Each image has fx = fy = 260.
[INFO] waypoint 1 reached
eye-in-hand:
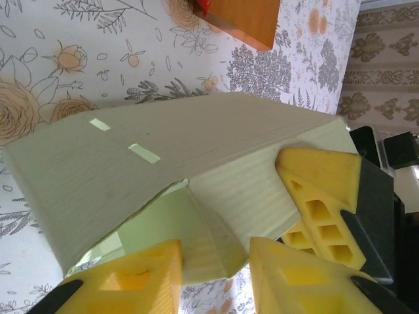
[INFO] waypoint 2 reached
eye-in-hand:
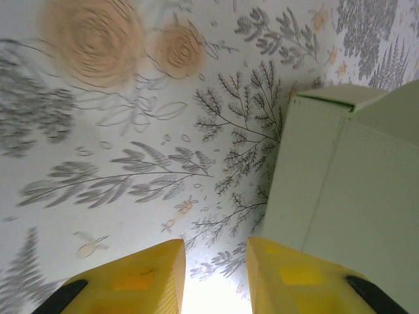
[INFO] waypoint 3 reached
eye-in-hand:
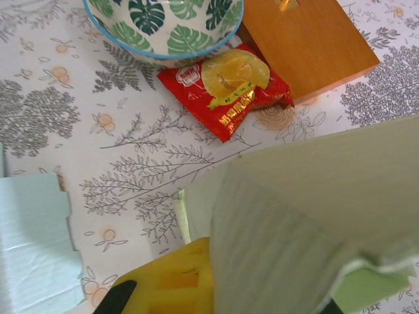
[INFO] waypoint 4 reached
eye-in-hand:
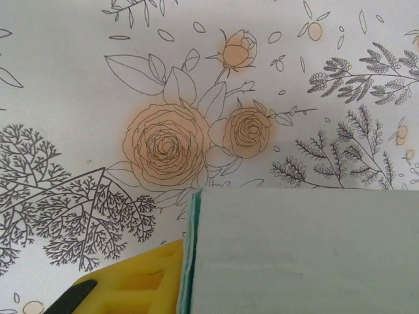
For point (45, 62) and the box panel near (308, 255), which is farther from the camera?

point (45, 62)

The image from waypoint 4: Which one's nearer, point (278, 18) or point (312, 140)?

point (278, 18)

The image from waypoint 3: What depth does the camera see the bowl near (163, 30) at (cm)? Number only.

23.8

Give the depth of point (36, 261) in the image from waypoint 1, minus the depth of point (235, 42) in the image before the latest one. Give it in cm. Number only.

-7.8

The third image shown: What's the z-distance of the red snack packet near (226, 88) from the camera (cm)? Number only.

22.4

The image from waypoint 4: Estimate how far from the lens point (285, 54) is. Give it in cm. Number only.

13.1

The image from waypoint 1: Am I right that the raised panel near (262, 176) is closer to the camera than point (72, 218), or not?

Nope

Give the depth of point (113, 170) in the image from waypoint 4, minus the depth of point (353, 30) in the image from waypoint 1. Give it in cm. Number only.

-45.8

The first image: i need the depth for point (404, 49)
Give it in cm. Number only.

56.0

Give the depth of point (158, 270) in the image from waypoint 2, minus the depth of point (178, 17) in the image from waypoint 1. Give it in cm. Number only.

-15.9

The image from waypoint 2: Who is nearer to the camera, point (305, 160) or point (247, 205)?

point (305, 160)

